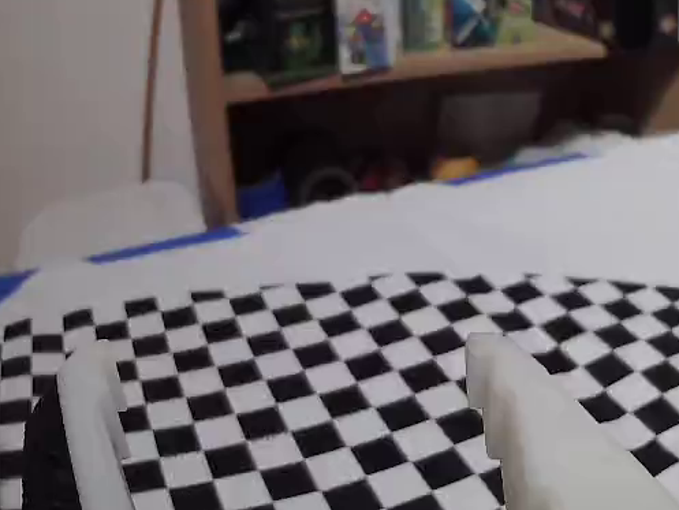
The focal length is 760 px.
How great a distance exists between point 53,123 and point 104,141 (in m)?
0.095

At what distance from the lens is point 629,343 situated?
35.8cm

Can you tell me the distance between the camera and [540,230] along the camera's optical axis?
47.5 cm

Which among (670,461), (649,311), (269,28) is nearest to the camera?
(670,461)

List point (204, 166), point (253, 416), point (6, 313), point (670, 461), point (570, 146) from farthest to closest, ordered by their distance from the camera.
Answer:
point (570, 146)
point (204, 166)
point (6, 313)
point (253, 416)
point (670, 461)

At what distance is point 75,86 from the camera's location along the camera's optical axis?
3.566 feet

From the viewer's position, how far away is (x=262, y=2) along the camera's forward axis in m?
0.850

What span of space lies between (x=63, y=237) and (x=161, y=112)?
0.261 meters

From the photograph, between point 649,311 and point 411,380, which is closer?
point 411,380

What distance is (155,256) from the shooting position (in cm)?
47.7

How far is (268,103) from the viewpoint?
122.7 centimetres

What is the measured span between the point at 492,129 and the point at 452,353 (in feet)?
3.339

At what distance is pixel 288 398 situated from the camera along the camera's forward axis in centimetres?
34.7

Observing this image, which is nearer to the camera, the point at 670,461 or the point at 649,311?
the point at 670,461

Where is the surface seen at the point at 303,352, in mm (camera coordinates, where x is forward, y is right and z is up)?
(378, -18, -49)

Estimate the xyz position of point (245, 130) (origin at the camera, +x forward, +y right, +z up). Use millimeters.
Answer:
(1240, -160, 207)

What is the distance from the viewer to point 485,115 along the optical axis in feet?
4.359

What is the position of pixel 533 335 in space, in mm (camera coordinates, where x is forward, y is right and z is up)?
(375, 99, -42)

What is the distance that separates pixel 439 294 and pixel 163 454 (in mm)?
183

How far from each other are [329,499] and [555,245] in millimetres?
242

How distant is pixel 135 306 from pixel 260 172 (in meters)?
0.869

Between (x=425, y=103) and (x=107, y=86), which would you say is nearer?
(x=107, y=86)

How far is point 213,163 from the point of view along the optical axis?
964mm
